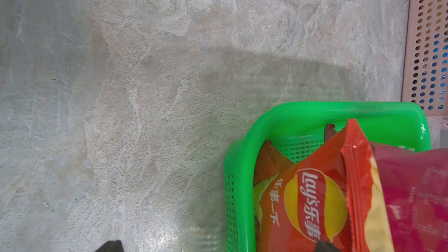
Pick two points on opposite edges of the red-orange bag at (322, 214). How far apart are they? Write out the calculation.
Real span: about 8.5 cm
Endpoints: (259, 224), (384, 205)
Span in the image = sqrt((384 - 259)^2 + (224 - 205)^2) = 126 px
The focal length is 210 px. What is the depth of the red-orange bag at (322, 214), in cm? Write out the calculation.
Distance = focal length * real span / span in the image = 210 * 8.5 / 126 = 14.2 cm
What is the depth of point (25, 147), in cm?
17.6
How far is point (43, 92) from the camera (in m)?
0.18
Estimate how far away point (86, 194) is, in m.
0.20
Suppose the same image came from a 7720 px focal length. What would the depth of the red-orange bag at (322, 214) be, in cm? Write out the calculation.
Distance = focal length * real span / span in the image = 7720 * 8.5 / 126 = 520.8 cm
